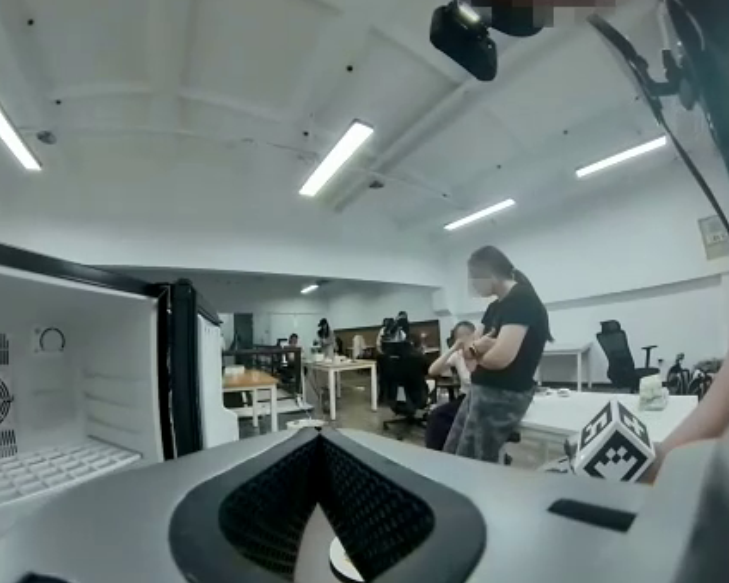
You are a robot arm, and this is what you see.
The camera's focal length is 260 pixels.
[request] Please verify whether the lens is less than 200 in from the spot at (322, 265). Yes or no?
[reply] yes
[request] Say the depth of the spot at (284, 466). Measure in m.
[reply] 0.078 m
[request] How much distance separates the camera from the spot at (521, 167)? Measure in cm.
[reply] 369.1 cm
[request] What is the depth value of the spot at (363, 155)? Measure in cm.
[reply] 353.0 cm
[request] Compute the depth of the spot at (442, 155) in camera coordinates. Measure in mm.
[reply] 3493 mm
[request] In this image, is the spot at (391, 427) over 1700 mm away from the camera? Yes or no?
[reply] yes
